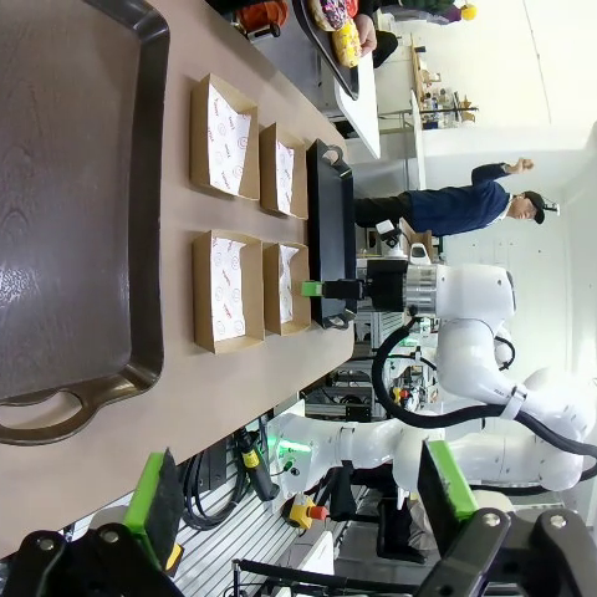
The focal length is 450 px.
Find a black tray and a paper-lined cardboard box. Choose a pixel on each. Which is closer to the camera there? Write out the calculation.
Black tray: at (44, 90), depth ≈ 28.5 cm
Paper-lined cardboard box: at (215, 297), depth ≈ 55.4 cm
Compare the depths: 28.5 < 55.4
Closer to the camera: black tray
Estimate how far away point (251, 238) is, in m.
0.609
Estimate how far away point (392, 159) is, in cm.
391.7
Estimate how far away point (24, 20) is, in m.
0.250
